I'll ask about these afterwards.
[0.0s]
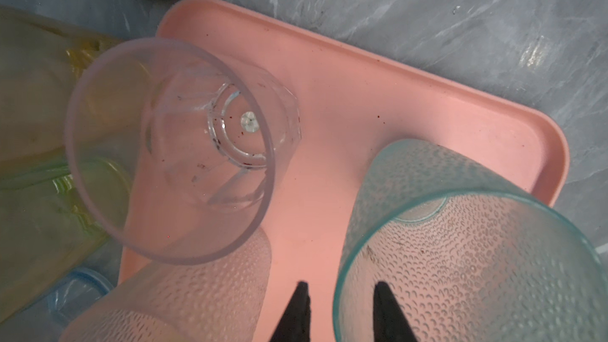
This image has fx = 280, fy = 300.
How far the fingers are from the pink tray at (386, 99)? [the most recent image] 12.0 cm
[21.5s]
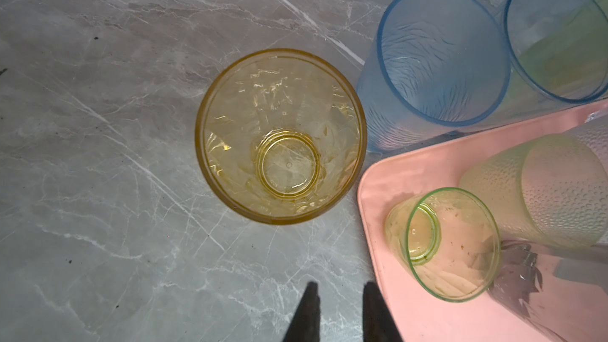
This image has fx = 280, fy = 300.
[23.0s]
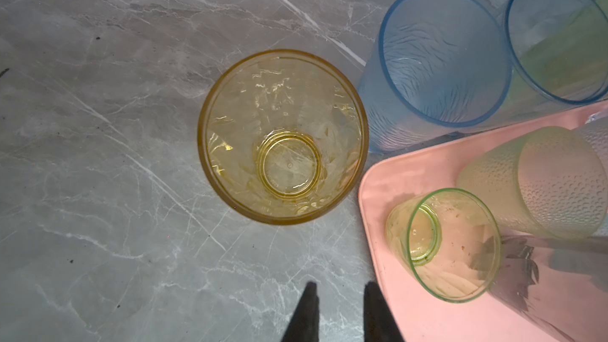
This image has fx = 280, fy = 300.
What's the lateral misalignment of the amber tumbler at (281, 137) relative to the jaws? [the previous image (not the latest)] 6.0 cm to the left
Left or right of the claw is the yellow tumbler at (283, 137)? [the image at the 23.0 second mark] Left
